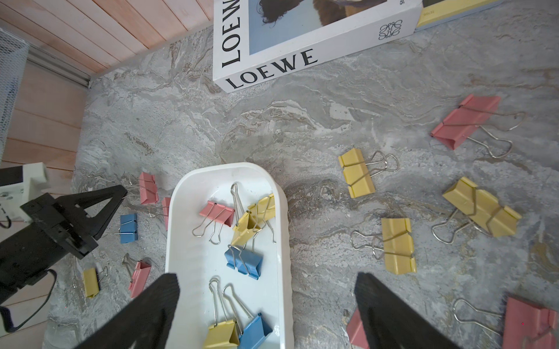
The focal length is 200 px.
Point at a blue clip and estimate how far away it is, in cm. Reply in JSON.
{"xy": [247, 262], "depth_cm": 26.0}
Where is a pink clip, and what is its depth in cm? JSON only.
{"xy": [148, 187], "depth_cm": 36.4}
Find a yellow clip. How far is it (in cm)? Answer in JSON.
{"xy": [90, 274], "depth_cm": 40.4}
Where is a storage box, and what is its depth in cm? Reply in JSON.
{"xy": [274, 38], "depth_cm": 27.3}
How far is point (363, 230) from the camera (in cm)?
22.9
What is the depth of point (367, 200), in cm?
23.2
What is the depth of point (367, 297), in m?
0.085
